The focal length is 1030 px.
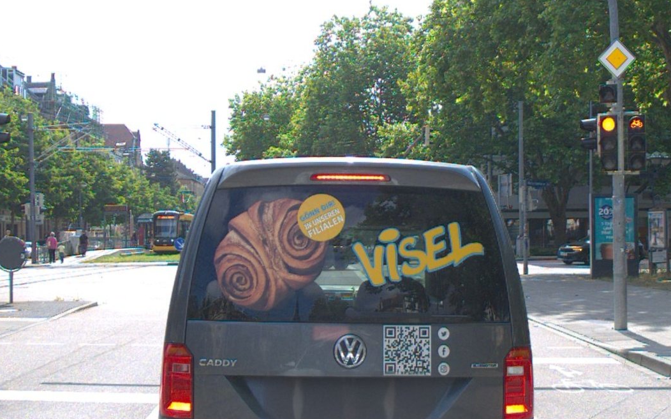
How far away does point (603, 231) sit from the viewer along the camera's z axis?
2996 cm

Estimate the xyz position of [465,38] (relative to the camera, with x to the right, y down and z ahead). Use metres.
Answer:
(4.65, -5.83, 36.95)

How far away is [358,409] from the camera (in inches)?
168

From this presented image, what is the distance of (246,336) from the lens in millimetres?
4174

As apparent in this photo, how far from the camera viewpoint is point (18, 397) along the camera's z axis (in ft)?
30.6

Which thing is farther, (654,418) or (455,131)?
(455,131)

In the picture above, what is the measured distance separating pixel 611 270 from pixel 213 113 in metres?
31.1

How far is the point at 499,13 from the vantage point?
1333 inches

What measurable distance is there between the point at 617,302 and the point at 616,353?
7.27 meters

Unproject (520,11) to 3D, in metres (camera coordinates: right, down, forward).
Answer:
(5.82, -5.90, 32.39)

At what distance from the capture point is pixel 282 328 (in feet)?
13.7

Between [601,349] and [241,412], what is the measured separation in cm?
1022

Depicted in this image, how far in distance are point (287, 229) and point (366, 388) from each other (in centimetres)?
72

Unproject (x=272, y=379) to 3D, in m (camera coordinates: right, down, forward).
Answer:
(-0.26, 0.67, 4.22)

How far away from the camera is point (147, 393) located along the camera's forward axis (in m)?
9.72

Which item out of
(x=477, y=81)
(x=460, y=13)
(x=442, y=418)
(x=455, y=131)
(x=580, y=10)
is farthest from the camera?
(x=455, y=131)

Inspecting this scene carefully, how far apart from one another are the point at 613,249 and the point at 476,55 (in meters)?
11.7

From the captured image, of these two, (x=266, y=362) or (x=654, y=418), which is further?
(x=654, y=418)

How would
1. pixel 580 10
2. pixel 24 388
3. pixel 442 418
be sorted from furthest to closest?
pixel 580 10, pixel 24 388, pixel 442 418

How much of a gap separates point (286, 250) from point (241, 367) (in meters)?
0.49

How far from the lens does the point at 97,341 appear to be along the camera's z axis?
14.1 m

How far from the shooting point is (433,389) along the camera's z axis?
13.8ft

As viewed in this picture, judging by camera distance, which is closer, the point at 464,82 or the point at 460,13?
the point at 460,13
